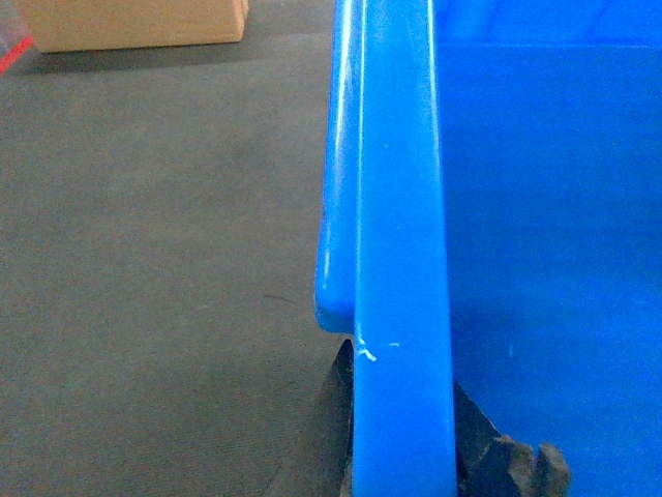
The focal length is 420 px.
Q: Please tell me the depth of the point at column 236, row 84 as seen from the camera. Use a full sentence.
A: The range from the camera to the point at column 236, row 84 is 0.740 m.
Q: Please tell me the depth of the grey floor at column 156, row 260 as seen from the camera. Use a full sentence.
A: The range from the camera to the grey floor at column 156, row 260 is 0.479 m.
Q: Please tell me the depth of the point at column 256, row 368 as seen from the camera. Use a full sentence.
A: The range from the camera to the point at column 256, row 368 is 0.385 m.
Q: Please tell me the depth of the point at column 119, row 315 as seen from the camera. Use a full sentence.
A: The range from the camera to the point at column 119, row 315 is 0.431 m.
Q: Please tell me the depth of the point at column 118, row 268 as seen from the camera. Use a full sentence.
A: The range from the camera to the point at column 118, row 268 is 0.471 m.
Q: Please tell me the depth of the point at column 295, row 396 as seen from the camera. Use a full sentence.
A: The range from the camera to the point at column 295, row 396 is 0.357 m.
